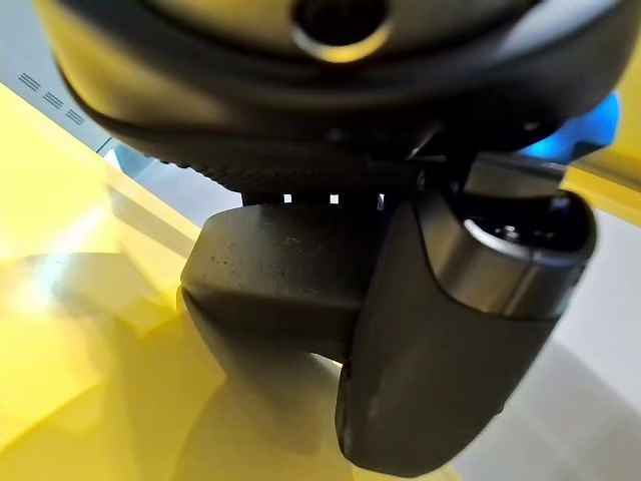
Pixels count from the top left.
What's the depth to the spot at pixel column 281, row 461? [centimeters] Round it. 8 centimeters
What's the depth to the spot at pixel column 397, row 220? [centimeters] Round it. 6 centimeters
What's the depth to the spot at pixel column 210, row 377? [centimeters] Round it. 8 centimeters
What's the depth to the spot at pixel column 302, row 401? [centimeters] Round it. 10 centimeters
